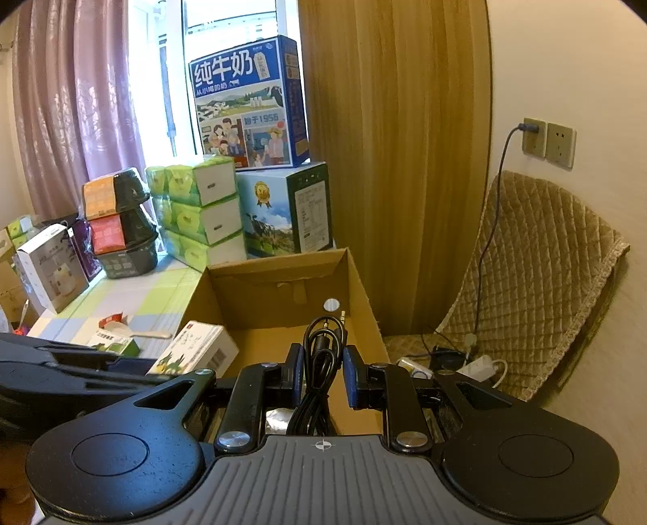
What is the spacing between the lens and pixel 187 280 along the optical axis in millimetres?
639

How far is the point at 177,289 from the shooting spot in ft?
2.001

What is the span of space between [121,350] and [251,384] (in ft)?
1.538

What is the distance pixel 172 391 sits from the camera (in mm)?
75

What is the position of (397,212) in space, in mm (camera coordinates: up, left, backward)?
(179, -199, -779)

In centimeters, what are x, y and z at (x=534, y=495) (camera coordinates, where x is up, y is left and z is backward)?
(-3.8, -3.8, -3.3)

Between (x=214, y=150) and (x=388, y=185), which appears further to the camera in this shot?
(x=388, y=185)

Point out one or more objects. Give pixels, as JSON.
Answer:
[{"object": "coiled black audio cable", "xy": [324, 339]}]

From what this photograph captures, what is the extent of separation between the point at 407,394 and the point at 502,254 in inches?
27.68

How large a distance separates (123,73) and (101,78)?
159 millimetres

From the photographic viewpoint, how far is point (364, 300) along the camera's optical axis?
343 millimetres

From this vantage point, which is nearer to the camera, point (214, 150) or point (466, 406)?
point (466, 406)

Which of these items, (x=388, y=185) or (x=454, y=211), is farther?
(x=454, y=211)

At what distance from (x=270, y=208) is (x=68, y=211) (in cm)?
169.4

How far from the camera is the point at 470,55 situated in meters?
0.555

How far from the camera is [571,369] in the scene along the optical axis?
0.470m

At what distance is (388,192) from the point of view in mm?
747

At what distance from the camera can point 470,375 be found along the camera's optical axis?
0.631m
